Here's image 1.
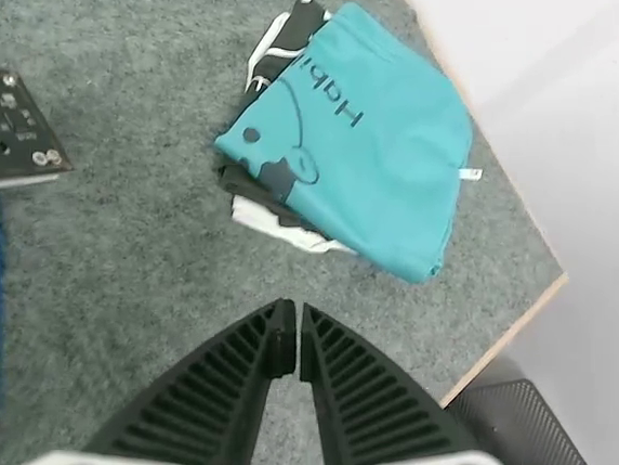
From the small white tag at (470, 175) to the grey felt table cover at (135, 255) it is 213 mm.
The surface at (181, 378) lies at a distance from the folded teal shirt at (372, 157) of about 235 mm.
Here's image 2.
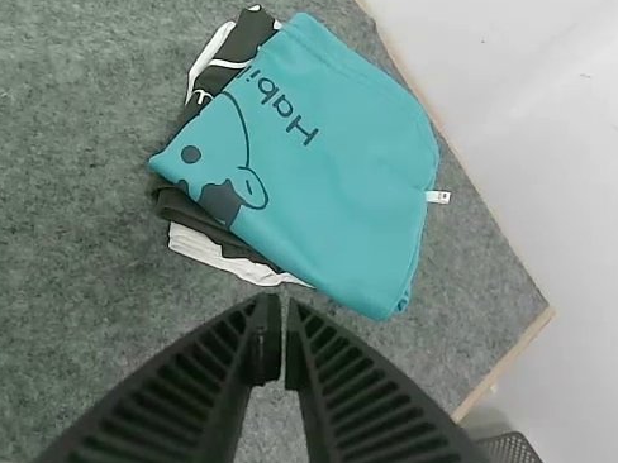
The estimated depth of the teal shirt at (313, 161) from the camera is 320 mm.
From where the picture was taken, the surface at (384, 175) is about 336 mm away.
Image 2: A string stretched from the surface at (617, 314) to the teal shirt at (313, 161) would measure 344 mm.
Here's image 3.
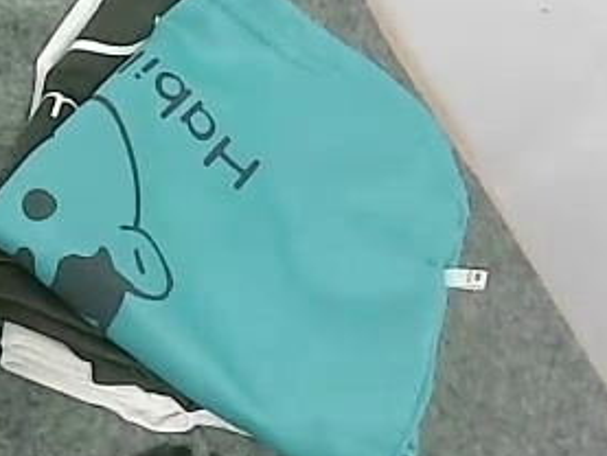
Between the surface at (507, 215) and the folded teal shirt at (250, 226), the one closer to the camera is the folded teal shirt at (250, 226).
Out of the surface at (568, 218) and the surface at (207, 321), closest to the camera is the surface at (207, 321).
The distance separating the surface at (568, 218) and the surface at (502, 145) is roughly 51 mm.
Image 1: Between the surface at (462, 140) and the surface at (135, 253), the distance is 224 mm.
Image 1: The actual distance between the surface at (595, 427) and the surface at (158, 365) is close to 559 mm.
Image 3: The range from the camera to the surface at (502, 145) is 533 mm.
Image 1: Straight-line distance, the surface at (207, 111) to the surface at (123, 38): 66 mm.
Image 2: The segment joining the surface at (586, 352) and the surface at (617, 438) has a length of 98 mm.
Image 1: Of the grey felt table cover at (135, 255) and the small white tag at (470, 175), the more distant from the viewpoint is the small white tag.
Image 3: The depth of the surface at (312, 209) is 335 mm.
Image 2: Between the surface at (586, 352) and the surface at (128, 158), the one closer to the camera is the surface at (128, 158).
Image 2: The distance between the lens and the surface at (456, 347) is 405 mm.
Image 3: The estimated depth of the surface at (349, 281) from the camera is 328 mm.
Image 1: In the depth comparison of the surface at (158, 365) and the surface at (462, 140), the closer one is the surface at (158, 365).
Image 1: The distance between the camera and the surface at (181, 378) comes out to 96 mm.
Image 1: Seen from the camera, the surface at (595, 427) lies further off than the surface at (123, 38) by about 264 mm.
